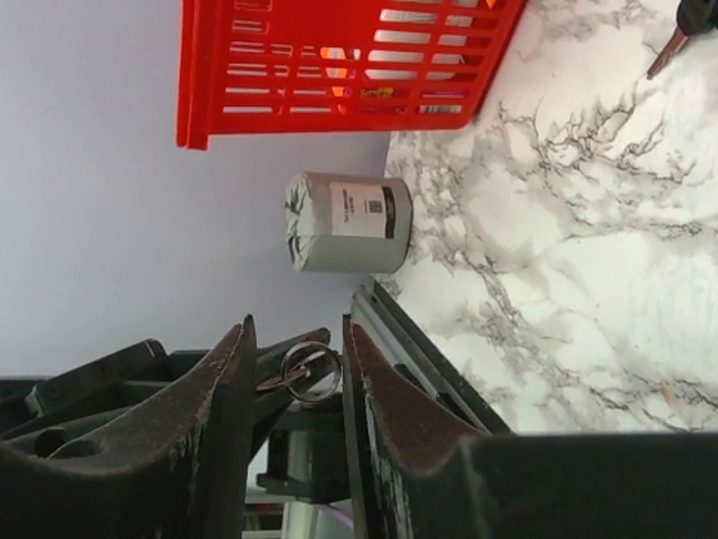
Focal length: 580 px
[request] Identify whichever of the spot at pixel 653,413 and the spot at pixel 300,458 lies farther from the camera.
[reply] the spot at pixel 300,458
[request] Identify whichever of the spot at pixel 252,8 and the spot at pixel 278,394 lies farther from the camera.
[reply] the spot at pixel 252,8
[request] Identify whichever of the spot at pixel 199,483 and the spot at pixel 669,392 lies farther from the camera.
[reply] the spot at pixel 669,392
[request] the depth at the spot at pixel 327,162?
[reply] 0.724 m
